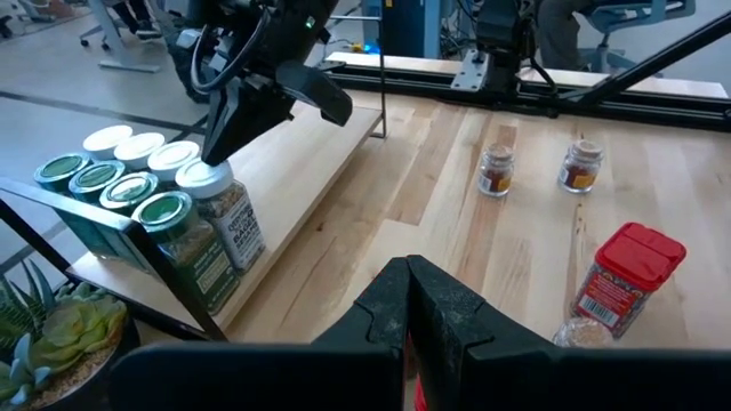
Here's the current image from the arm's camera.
Distance from the spot at pixel (221, 300) to the spot at pixel (587, 106)? [cm] Return JSON.
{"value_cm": 62.0}
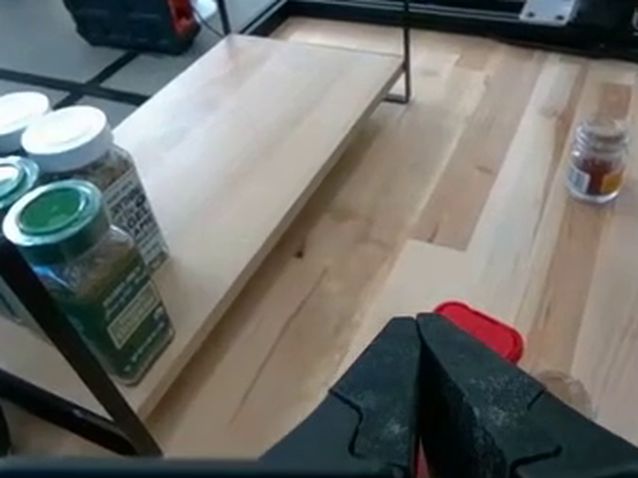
Distance from the spot at pixel (160, 309) to the spot at pixel (281, 311)? [cm] Return JSON.
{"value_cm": 10.4}
